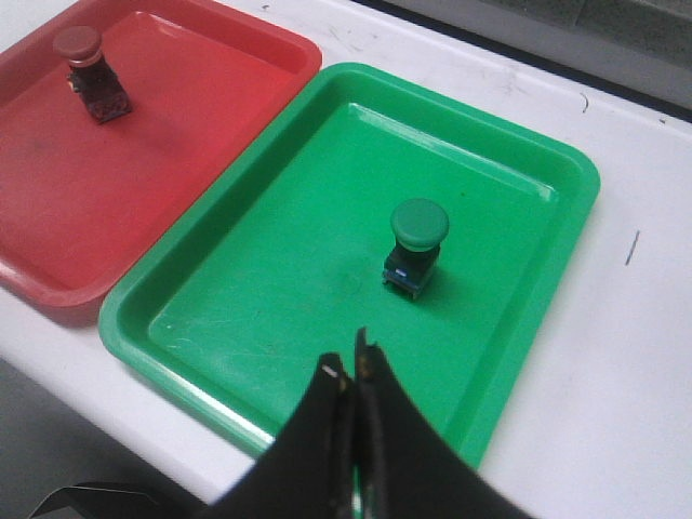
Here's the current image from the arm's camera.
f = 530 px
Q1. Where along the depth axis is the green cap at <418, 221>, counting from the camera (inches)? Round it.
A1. 13 in

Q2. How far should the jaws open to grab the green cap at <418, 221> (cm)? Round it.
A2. 4 cm

